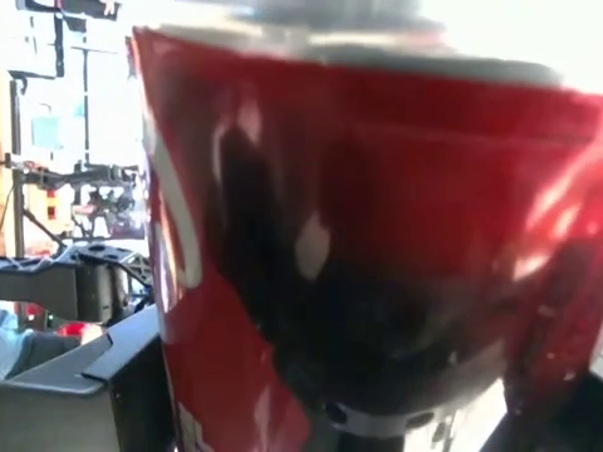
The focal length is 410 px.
1. Estimate, in the real 3D scene, the distance from the spot at pixel (300,80) to the spot at pixel (192,313). Round it. Say it as you would aloud.
Four centimetres
2. Give me the range from the camera to the spot at pixel (96,308). Round it. Say it as you would aloud.
Forty-one centimetres
3. If I'm looking through this camera, how far away is the spot at pixel (294,43)? Round it. Say it as you would aloud.
Five centimetres
4. What depth would a depth sensor at the camera report for the spot at pixel (380,402)? Round it. Say it as you would aloud.
Six centimetres
5. Any idea how far the spot at pixel (380,402) is from the spot at pixel (294,43)? Round it. Say it as you would aloud.
Five centimetres
6. Find the depth of the spot at pixel (226,412). Round it. Say it as you would aloud.
Seven centimetres
7. How far apart, point to point, are the spot at pixel (96,308) and the spot at pixel (226,412)? Round it. Say it as you would aloud.
Forty centimetres
8. At what distance from the camera does the spot at pixel (300,80) appear? Round it. Say it as you would aloud.
Five centimetres
